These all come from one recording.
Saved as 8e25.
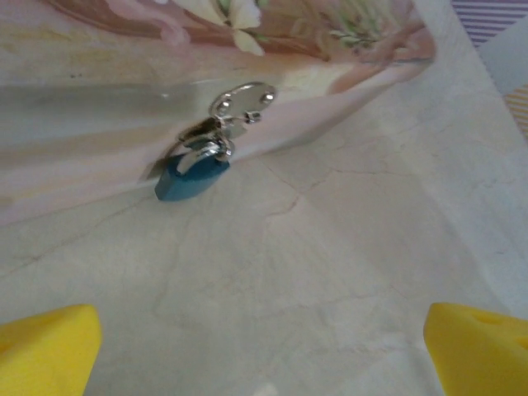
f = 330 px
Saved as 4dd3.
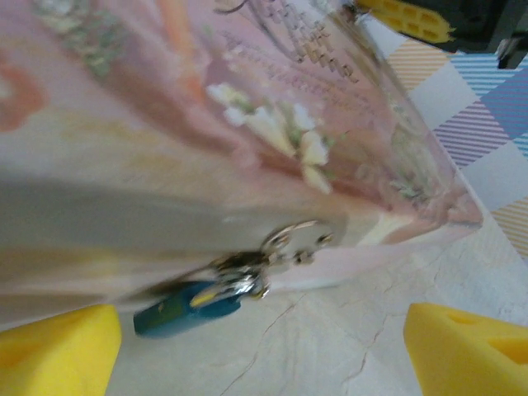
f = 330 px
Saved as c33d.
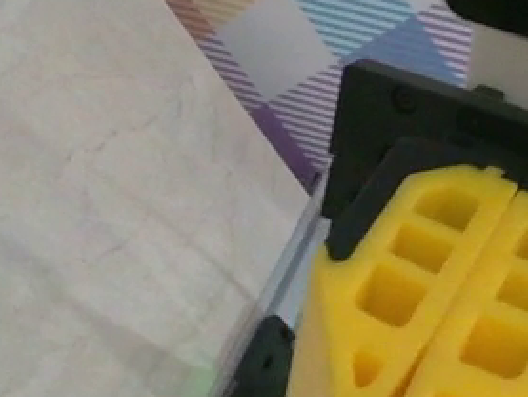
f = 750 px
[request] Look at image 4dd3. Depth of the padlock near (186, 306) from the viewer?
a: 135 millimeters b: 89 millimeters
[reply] b
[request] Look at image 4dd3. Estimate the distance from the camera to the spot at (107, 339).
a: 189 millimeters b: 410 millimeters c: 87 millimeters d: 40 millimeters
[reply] c
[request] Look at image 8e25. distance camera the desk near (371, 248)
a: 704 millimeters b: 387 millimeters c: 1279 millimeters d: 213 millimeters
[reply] d
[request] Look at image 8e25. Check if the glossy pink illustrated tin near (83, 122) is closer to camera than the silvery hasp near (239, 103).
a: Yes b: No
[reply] a
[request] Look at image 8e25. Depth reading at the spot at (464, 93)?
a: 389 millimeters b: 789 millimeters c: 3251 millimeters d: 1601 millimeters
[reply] a
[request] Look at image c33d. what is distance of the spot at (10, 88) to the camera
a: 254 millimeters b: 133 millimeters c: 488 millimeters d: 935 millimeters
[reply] c
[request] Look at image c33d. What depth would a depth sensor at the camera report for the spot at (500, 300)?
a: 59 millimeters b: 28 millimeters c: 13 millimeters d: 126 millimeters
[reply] d
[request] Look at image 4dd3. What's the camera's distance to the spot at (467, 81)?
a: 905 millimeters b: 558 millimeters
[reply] b
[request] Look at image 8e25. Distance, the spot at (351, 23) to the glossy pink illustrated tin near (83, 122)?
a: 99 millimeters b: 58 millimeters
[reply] a
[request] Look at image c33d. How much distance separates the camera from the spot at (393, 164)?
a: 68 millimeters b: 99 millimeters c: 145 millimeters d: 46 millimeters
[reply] c
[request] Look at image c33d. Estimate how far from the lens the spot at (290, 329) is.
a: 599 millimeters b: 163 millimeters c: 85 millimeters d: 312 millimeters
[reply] a
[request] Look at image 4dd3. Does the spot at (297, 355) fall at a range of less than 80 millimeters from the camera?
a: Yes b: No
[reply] b
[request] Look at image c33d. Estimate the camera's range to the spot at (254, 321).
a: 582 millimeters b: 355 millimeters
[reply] a
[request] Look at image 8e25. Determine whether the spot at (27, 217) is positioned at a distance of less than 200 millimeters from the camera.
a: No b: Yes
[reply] b
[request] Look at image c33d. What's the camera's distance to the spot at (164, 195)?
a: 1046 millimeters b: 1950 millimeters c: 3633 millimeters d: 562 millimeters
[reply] d
